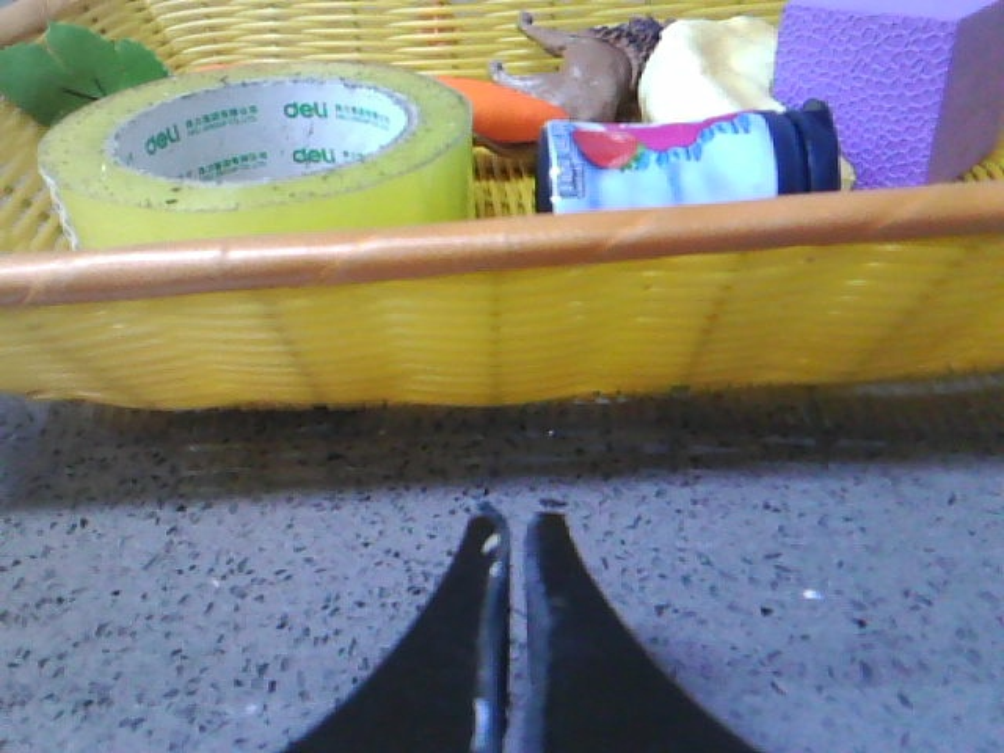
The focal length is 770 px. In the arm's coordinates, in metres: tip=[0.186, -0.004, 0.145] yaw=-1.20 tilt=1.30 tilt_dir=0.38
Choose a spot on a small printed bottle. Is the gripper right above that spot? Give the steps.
Small printed bottle: pixel (681, 159)
Where the gripper would land: (523, 703)
Offset right in the image ≈ 0.049 m
Offset up in the image ≈ 0.121 m
Image right, in the arm's axes = (cos(yaw), sin(yaw)) = (cos(-1.20), sin(-1.20)) = (0.362, -0.932)
Image up, in the arm's axes = (-sin(yaw), cos(yaw)) = (0.932, 0.362)
Move = offset right * image right + offset up * image up = 0.049 * (0.362, -0.932) + 0.121 * (0.932, 0.362) = (0.131, -0.002) m
Target = tip + move = (0.186, -0.004) + (0.131, -0.002) = (0.317, -0.006) m
Length of the move = sqrt(0.131^2 + (-0.002)^2) = 0.131 m
Lined up (within 0.02 m)? 0.131 >= 0.02, so no
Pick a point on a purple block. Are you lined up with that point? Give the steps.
Purple block: pixel (887, 80)
Where the gripper would land: (523, 703)
Offset right in the image ≈ 0.125 m
Offset up in the image ≈ 0.177 m
Image right, in the arm's axes = (cos(yaw), sin(yaw)) = (cos(-1.20), sin(-1.20)) = (0.362, -0.932)
Image up, in the arm's axes = (-sin(yaw), cos(yaw)) = (0.932, 0.362)
Move = offset right * image right + offset up * image up = 0.125 * (0.362, -0.932) + 0.177 * (0.932, 0.362) = (0.210, -0.052) m
Target = tip + move = (0.186, -0.004) + (0.210, -0.052) = (0.396, -0.056) m
Length of the move = sqrt(0.210^2 + (-0.052)^2) = 0.216 m
Lined up (within 0.02 m)? 0.216 >= 0.02, so no
